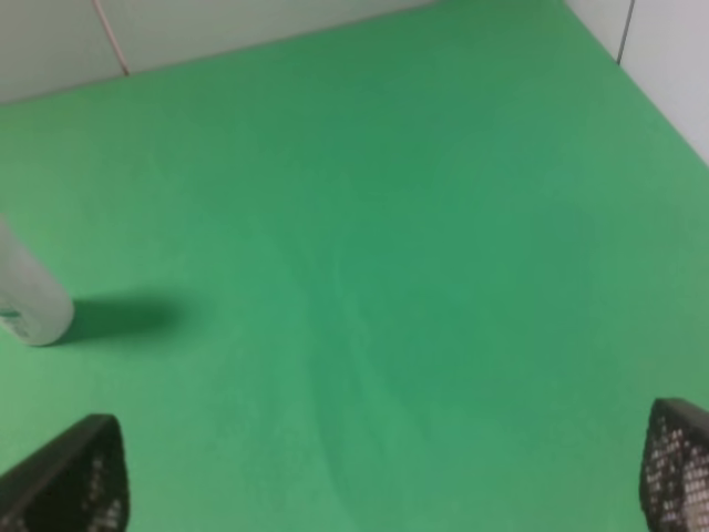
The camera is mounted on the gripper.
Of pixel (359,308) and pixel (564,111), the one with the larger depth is pixel (564,111).
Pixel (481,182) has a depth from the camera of 49 cm.
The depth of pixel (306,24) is 64 cm.
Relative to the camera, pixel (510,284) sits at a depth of 43 cm.
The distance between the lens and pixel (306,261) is 46 cm.
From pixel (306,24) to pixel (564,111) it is 26 cm.
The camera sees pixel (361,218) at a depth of 48 cm.
